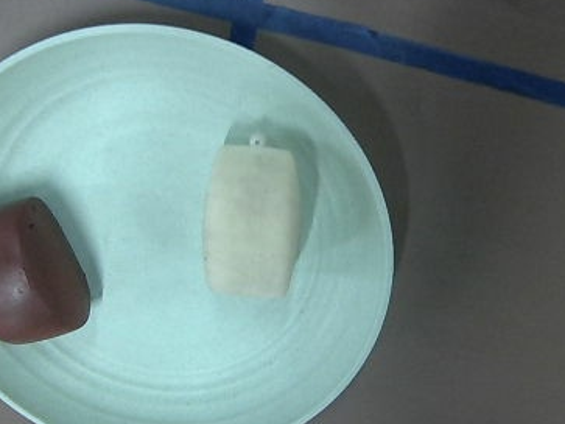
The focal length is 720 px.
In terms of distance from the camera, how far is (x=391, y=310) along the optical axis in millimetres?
333

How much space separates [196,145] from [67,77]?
0.059 meters

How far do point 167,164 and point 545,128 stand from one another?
16.0cm

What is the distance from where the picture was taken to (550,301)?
0.328 m

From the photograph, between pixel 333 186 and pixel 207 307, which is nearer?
pixel 333 186

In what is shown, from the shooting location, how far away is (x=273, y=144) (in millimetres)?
304

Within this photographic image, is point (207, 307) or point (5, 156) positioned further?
point (207, 307)

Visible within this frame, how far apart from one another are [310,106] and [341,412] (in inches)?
6.30

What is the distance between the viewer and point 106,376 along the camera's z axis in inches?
13.69

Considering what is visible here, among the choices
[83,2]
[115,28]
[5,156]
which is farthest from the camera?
[5,156]

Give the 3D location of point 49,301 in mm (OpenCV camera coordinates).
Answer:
(-96, 37, 297)

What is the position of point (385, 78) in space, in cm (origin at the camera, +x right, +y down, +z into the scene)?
(4.2, -5.5, 29.5)

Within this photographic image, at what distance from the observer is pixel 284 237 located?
27.9 cm

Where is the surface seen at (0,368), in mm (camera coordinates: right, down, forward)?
(-128, 71, 331)

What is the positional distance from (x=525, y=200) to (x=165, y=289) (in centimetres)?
16.5

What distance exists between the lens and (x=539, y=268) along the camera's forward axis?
1.056 ft

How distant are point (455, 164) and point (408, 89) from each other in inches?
1.52

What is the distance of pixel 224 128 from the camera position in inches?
11.92

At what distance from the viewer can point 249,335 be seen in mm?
338

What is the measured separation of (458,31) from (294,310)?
0.463ft

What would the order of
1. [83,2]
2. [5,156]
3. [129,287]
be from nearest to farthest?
1. [83,2]
2. [5,156]
3. [129,287]

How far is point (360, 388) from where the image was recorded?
0.350 metres

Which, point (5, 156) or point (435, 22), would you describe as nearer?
point (435, 22)
